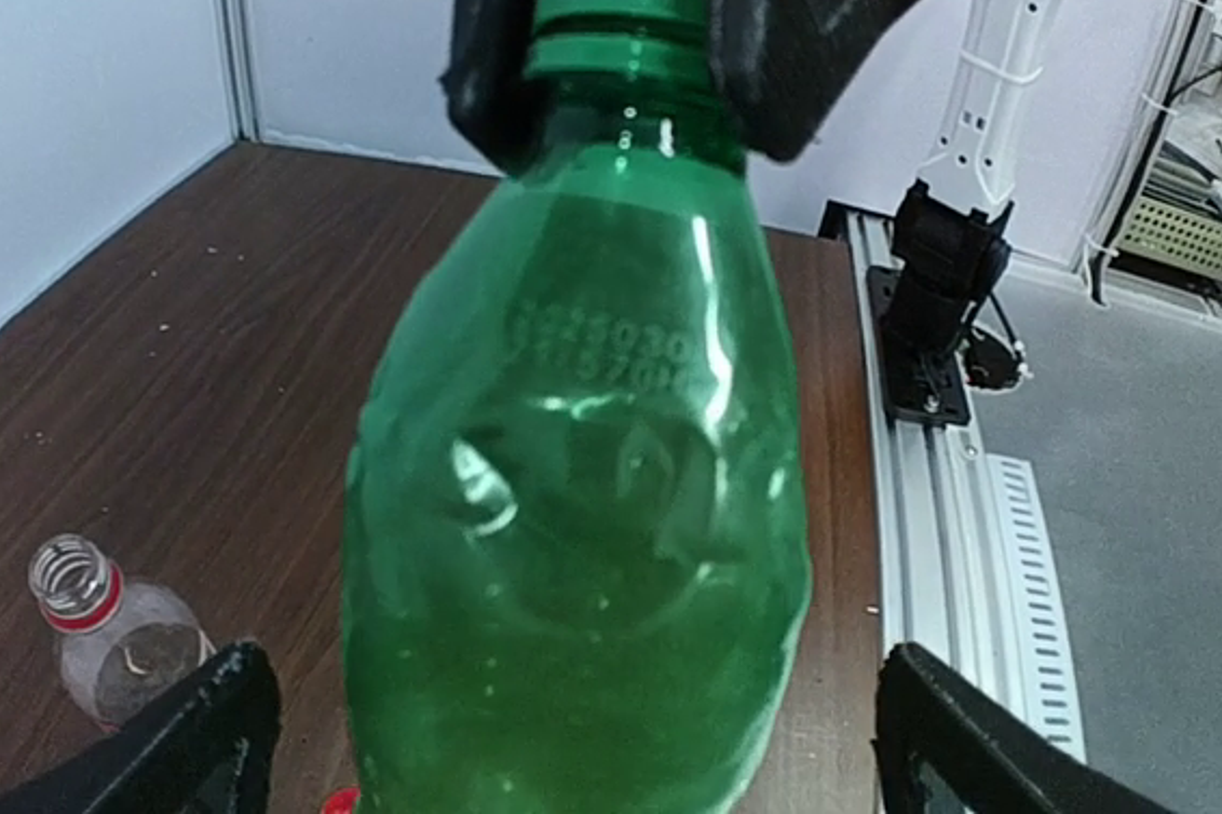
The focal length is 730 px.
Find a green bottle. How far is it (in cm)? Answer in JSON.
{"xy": [577, 560], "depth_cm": 5.9}
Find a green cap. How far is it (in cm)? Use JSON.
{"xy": [620, 5], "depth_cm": 6.9}
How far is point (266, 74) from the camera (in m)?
0.802
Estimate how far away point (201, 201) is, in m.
0.678
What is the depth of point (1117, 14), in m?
0.518
